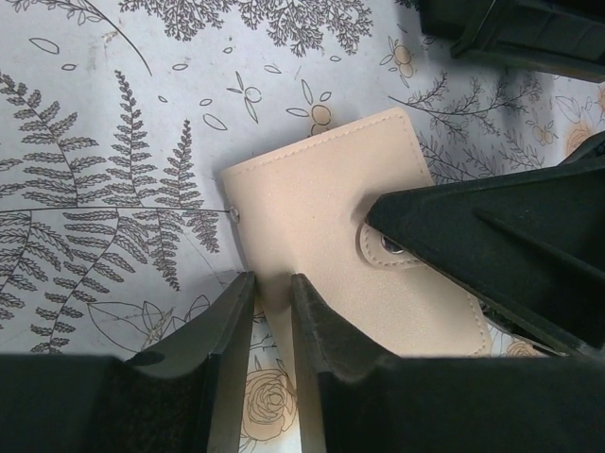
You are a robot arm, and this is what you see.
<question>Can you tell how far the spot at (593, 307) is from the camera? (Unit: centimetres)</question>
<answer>The camera is 13.0cm from the spot at (593, 307).</answer>
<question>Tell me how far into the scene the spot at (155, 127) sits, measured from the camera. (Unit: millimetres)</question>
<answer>141mm from the camera.</answer>
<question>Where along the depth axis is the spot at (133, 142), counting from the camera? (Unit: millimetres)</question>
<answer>Depth: 137mm.</answer>
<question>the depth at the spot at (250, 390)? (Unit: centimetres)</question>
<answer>14.8cm.</answer>
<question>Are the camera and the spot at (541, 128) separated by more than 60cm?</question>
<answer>No.</answer>
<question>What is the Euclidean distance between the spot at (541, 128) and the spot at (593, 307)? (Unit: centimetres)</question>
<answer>They're about 15.6cm apart.</answer>
